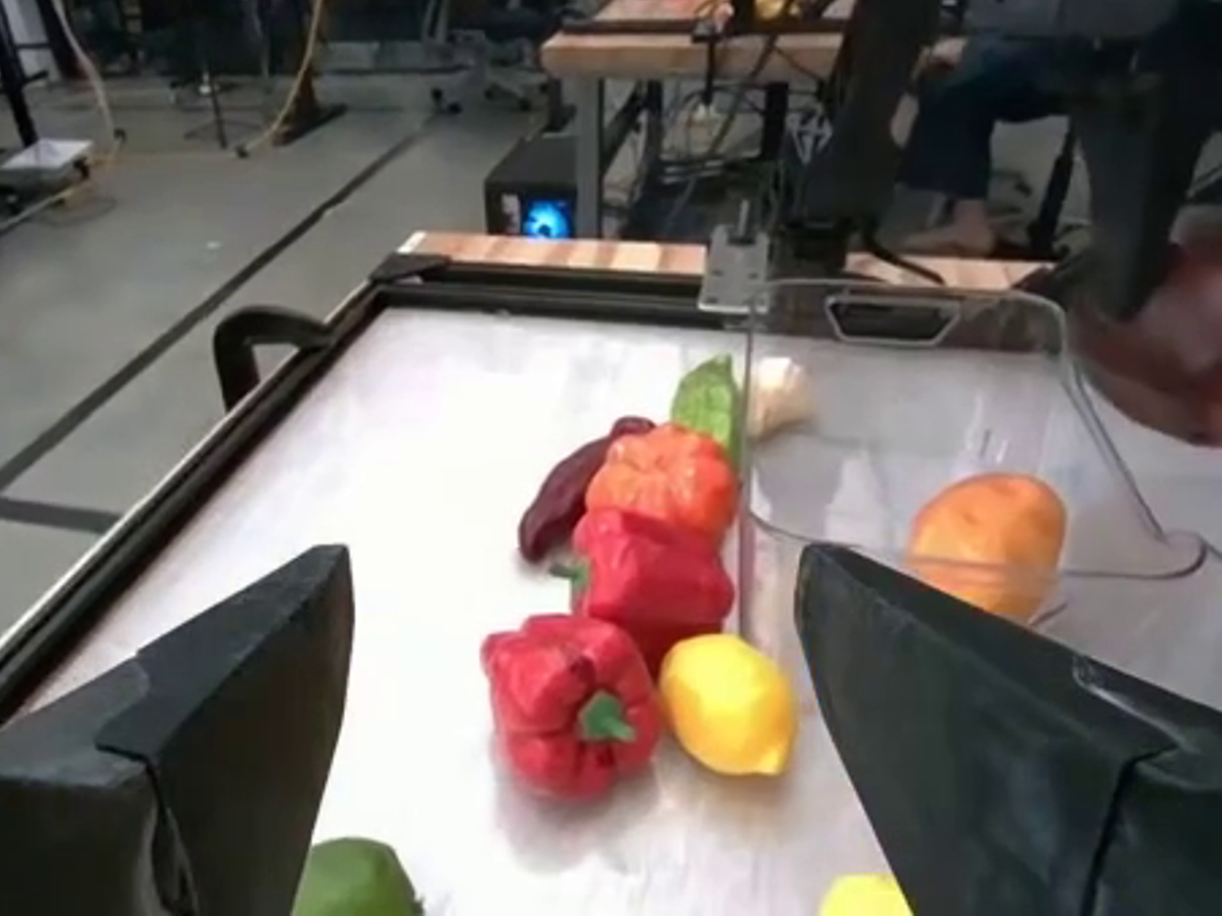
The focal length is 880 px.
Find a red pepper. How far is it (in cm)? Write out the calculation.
Position in the image: (567, 670)
Edges: (554, 617), (595, 794)
Span in the image = √((595 − 554)² + (794 − 617)²) = 182 px
True span ≈ 7.3 cm
Depth = focal length × true span / span in the image = 880 × 7.3 / 182 = 35.3 cm
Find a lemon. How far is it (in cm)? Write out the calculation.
Position in the image: (730, 697)
Edges: (727, 635), (727, 773)
Span in the image = 773 − 635 = 138 px
True span ≈ 5.6 cm
Depth = focal length × true span / span in the image = 880 × 5.6 / 138 = 35.7 cm
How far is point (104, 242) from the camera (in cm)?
340.5
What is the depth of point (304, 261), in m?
3.06
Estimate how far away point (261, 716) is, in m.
0.08
